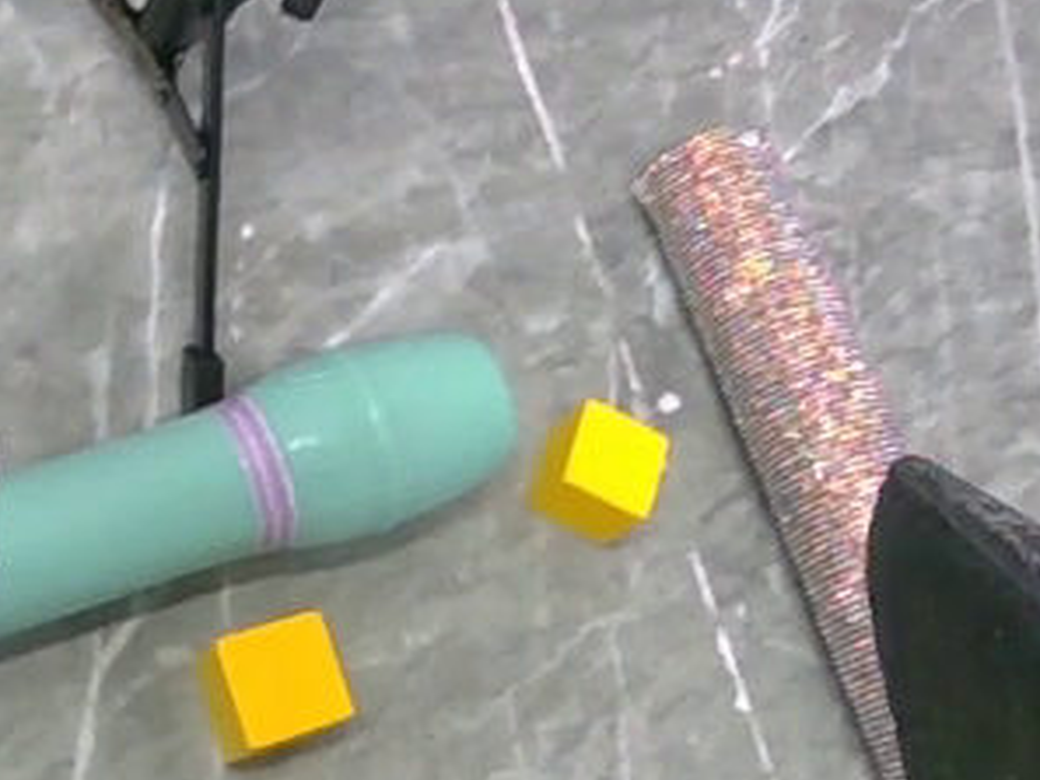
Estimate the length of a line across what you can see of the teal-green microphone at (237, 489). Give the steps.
Physical size ≈ 3.4 cm
Opposite edges: (215, 408), (255, 553)
Size in the image = √((255 − 215)² + (553 − 408)²) = 150 px
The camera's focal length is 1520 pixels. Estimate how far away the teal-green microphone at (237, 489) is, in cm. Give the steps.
Depth = focal length × physical size ÷ size in the image = 1520 × 3.4 ÷ 150 = 34.5 cm
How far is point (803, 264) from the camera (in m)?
0.431
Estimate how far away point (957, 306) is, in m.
0.492
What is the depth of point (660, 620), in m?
0.403
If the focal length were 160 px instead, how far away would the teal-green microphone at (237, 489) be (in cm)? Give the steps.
Depth = focal length × physical size ÷ size in the image = 160 × 3.4 ÷ 150 = 3.6 cm
